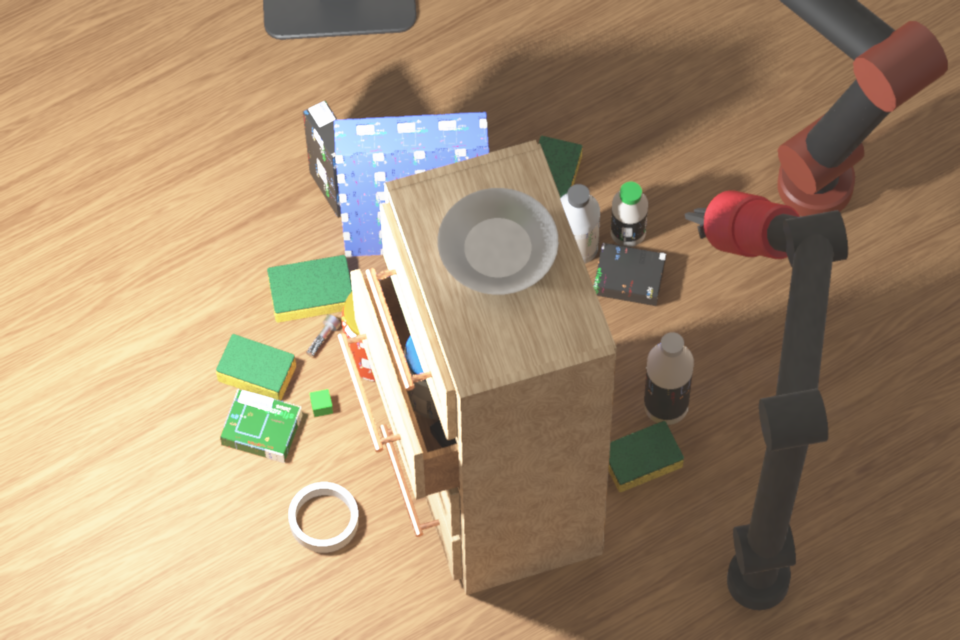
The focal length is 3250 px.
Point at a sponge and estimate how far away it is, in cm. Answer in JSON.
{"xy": [309, 288], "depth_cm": 445.0}
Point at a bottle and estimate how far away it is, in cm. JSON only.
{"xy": [629, 215], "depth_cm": 443.6}
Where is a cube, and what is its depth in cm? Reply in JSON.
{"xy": [321, 403], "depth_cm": 437.8}
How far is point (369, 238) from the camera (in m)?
4.464
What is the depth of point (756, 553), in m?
4.142
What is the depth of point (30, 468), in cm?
436.8
